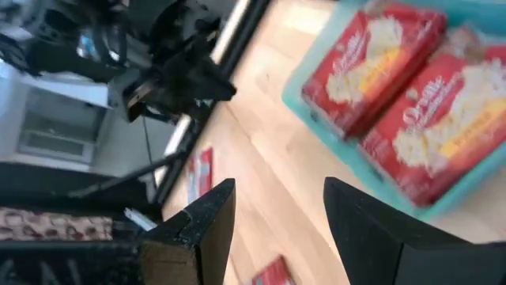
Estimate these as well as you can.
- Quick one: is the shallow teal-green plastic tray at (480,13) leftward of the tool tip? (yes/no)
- No.
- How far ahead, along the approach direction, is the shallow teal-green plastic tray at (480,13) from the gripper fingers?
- Along the gripper's pointing direction, the shallow teal-green plastic tray at (480,13) lies ahead of the fingertips by 17 cm.
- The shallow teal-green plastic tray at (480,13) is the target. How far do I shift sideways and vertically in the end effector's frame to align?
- To line the gripper up with the shallow teal-green plastic tray at (480,13) in its own frame, it should move 20 cm right and 9 cm up.
